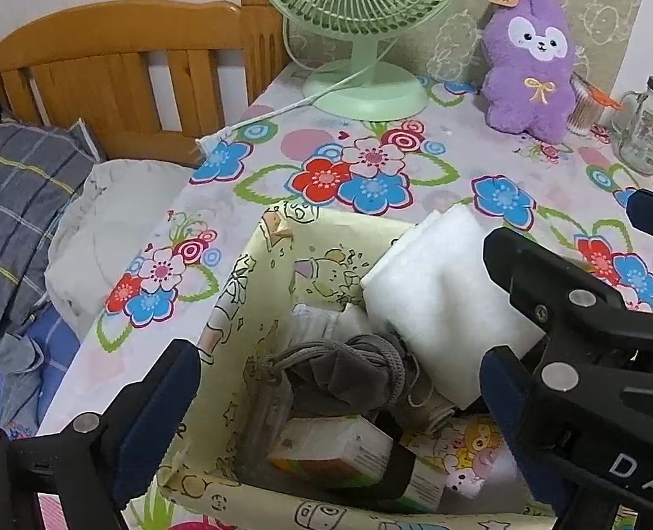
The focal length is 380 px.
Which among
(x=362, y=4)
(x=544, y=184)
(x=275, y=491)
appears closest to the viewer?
(x=275, y=491)

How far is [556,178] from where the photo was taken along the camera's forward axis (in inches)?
15.72

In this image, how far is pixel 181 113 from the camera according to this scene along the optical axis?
69.0 centimetres

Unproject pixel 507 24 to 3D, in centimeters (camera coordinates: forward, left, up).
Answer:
(39.8, -24.4, 32.0)

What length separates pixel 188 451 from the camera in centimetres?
13.5

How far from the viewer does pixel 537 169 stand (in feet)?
1.34

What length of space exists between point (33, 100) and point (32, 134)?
0.603ft

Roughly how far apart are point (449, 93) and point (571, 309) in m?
0.54

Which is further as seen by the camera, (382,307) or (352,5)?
(352,5)

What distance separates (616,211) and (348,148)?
34.0 cm

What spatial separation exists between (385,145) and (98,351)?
1.175 feet

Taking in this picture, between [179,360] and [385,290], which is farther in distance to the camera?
[385,290]

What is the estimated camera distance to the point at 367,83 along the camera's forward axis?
0.47m

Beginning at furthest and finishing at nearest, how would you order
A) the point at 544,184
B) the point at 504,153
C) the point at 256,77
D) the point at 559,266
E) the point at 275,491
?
the point at 256,77 → the point at 504,153 → the point at 544,184 → the point at 275,491 → the point at 559,266

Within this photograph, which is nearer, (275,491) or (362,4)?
(275,491)

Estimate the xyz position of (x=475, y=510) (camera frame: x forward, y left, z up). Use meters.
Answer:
(0.165, -0.078, -0.134)

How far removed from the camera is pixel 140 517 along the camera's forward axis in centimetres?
18.1

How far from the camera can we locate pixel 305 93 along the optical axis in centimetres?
48.3

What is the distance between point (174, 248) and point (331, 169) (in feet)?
0.58

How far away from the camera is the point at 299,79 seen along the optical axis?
521 millimetres

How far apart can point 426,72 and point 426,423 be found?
21.90 inches

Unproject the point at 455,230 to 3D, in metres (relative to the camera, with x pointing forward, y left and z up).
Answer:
(0.177, -0.062, 0.016)

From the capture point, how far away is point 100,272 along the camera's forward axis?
1.296 ft
